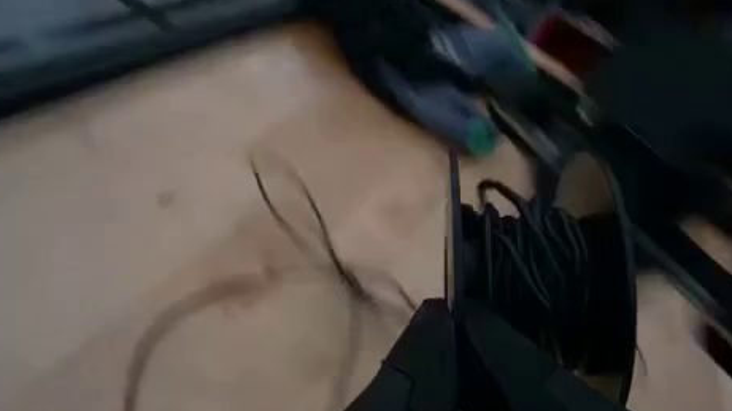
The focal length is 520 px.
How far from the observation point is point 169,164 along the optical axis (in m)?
0.323

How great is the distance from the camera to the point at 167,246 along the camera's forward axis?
0.919 ft

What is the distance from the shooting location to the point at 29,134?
30.1 centimetres

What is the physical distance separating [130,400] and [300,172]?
0.604 ft

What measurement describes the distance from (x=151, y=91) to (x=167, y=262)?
0.147 metres

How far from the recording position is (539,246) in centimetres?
12.8

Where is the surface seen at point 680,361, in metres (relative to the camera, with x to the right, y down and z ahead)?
(0.241, 0.119, 0.366)

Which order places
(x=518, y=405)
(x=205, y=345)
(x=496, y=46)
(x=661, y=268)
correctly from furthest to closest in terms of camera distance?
(x=496, y=46)
(x=205, y=345)
(x=661, y=268)
(x=518, y=405)

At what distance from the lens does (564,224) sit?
13.1 centimetres

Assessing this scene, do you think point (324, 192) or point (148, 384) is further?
point (324, 192)

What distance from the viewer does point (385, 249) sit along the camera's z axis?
336mm

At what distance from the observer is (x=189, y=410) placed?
22.4cm

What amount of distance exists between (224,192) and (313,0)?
0.886 feet

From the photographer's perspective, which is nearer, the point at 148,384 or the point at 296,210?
the point at 148,384

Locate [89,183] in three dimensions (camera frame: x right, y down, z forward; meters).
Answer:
(-0.148, -0.011, 0.291)

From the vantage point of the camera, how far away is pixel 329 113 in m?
0.424

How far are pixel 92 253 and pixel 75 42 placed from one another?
6.16 inches

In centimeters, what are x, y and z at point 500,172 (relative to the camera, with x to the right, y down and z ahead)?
(12.3, -3.0, 45.8)

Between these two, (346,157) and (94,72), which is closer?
(94,72)

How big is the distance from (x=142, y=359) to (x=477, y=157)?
0.322m

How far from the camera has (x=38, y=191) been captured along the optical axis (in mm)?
277

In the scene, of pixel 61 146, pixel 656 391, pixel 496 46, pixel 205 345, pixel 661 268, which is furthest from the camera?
pixel 496 46

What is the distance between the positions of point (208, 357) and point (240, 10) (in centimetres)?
31.0
